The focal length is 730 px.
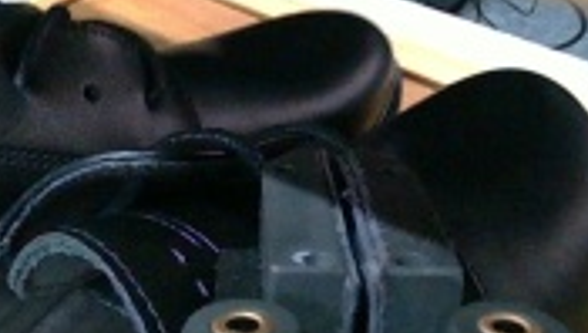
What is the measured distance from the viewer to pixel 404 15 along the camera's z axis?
0.374 metres

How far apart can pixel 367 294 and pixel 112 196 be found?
62mm

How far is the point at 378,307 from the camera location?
0.264 ft

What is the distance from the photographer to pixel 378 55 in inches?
10.31

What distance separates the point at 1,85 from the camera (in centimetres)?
14.9

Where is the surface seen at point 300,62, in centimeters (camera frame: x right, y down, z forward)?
(0.2, -3.5, 24.3)

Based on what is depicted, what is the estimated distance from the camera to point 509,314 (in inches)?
2.92

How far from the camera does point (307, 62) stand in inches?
9.63

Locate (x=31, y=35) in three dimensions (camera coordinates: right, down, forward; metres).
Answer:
(-0.058, -0.029, 0.159)

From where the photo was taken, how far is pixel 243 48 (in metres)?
0.244

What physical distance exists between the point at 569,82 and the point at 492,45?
0.042m

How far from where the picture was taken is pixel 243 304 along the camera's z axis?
0.074 m

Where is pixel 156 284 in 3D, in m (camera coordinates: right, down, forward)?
(-0.018, 0.015, 0.093)

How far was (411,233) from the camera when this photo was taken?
8.7 centimetres
